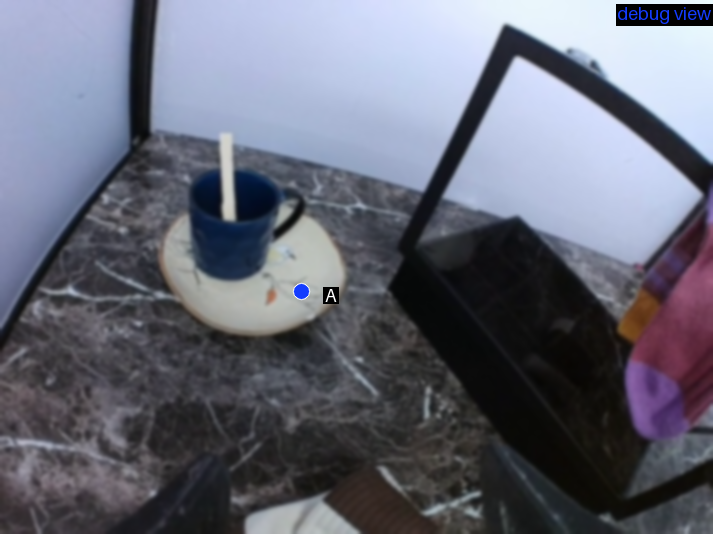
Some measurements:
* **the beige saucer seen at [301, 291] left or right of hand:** Left.
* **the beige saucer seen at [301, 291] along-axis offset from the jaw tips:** 29.5 centimeters.
